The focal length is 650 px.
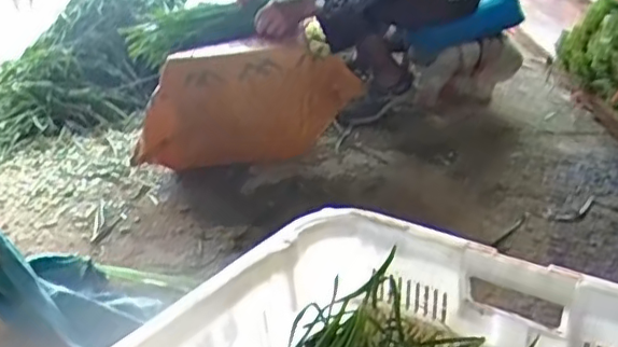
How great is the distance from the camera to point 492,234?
1295 millimetres

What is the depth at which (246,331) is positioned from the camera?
0.651 metres

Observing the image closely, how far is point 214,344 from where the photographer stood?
2.036 feet

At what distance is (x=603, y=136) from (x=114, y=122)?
1314 mm

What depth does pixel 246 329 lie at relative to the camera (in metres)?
0.651

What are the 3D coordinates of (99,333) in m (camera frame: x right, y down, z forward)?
(-0.329, 0.251, 1.021)

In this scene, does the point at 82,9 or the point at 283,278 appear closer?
the point at 283,278

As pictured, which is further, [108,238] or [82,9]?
[82,9]

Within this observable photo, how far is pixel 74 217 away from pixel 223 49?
1.653 feet

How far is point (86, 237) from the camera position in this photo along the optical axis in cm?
135.1

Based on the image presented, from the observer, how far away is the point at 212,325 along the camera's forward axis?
0.610m

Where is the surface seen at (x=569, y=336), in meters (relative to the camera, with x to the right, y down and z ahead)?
(0.240, 0.151, 0.600)

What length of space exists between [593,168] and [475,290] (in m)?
0.912

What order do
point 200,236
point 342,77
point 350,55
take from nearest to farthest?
point 200,236, point 342,77, point 350,55

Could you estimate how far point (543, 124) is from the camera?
62.97 inches

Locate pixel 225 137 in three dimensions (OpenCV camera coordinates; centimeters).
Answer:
(-19.9, -8.6, 154.7)

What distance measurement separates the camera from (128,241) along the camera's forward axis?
134.2 centimetres

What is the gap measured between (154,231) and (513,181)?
2.555ft

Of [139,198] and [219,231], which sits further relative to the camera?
[139,198]

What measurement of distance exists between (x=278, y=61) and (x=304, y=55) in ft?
0.202

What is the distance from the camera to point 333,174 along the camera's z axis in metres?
1.518

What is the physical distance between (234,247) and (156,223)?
0.207m

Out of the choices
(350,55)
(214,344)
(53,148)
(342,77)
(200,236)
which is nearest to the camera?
(214,344)
